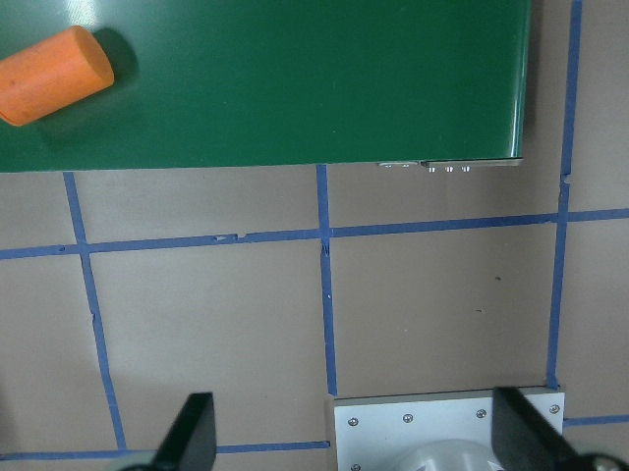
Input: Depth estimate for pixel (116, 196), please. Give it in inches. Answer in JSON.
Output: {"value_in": 17.8}
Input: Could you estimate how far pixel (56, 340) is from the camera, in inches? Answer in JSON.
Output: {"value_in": 19.4}
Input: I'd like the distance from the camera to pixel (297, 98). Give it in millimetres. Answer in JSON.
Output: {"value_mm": 360}
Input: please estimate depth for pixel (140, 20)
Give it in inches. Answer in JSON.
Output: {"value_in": 13.8}
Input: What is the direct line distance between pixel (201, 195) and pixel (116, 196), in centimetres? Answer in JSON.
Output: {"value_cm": 8.5}
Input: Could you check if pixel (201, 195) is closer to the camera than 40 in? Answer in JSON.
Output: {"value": true}
